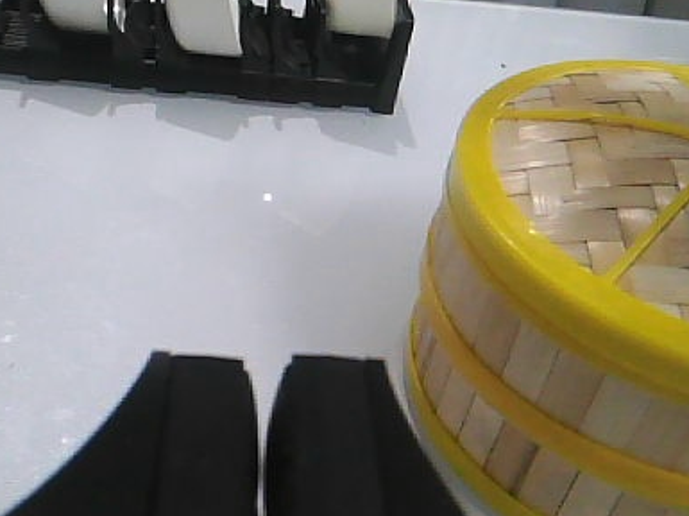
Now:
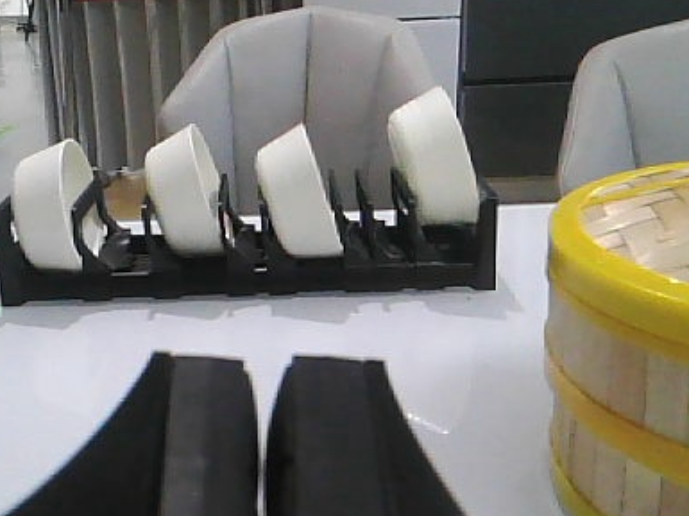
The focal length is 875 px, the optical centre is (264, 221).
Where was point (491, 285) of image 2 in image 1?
[389, 109]
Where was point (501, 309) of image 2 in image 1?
[395, 140]
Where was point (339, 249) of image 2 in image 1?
[237, 50]
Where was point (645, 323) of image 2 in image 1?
[527, 296]
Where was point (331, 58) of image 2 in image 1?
out of view
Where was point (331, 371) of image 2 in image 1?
on the gripper
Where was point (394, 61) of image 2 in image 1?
out of view
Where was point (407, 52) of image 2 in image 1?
out of view
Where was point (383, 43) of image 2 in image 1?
out of view
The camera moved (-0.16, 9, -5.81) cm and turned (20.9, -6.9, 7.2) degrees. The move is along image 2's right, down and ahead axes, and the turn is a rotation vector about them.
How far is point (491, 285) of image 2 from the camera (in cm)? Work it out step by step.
Same point in image 1: (389, 109)
Lens distortion: small
Corrected for the turn = (389, 109) rotated by (-20.9, 6.9, -7.2) degrees = (508, 411)
Shift in y = 411 - 285 = 126 px
Pixels from centre = 411 - 221 = 190 px
Depth = (focal length · move down - pixels from centre · move ahead) / shift = (875 · 9 - 190 · (-5.81)) / 126 = (7875 - (-1103.9)) / 126 = 8978.9 / 126 = 71.3 cm
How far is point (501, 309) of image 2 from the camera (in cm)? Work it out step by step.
Same point in image 1: (395, 140)
Lens distortion: small
Corrected for the turn = (395, 140) rotated by (-20.9, 6.9, -7.2) degrees = (521, 443)
Shift in y = 443 - 309 = 134 px
Pixels from centre = 443 - 221 = 222 px
Depth = (focal length · move down - pixels from centre · move ahead) / shift = (875 · 9 - 222 · (-5.81)) / 134 = (7875 - (-1289.82)) / 134 = 9164.82 / 134 = 68.4 cm
